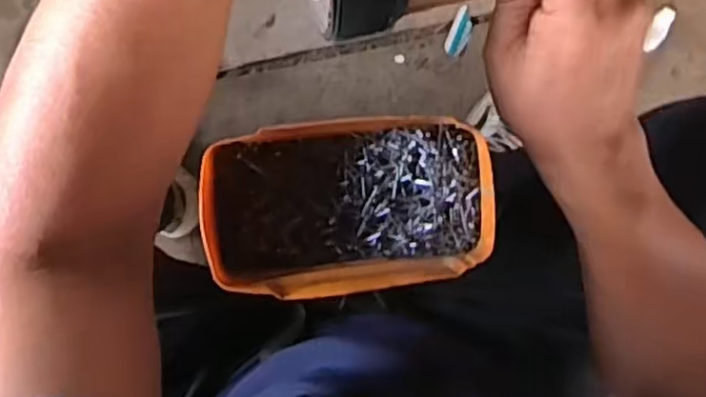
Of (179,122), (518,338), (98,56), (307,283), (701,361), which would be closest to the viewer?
(98,56)

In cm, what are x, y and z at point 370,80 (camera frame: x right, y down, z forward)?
(2.2, -15.5, 93.5)

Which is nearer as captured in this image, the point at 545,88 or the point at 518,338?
the point at 545,88

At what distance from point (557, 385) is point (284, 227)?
25.1 cm

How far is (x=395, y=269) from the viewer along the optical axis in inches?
20.77

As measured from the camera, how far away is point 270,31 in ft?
3.054

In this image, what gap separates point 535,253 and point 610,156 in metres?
0.195

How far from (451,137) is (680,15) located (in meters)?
0.584

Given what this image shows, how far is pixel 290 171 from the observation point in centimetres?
54.6

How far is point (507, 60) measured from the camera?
36.0 cm

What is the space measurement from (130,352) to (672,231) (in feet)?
0.962

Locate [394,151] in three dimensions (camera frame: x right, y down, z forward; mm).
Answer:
(32, -36, 551)

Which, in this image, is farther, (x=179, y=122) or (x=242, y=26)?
(x=242, y=26)

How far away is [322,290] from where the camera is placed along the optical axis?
20.54 inches

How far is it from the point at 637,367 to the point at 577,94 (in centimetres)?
18.1

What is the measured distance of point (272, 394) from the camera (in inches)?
18.37

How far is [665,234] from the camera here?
1.294ft

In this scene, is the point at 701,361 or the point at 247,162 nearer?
the point at 701,361

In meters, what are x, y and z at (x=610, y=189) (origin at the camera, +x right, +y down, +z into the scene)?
(0.138, -0.005, 0.384)

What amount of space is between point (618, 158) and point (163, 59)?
24.0cm

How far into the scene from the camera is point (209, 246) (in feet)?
1.673

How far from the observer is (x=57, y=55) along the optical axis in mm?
292

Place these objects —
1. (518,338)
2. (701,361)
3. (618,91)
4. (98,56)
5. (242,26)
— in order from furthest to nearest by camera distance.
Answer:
(242,26), (518,338), (701,361), (618,91), (98,56)
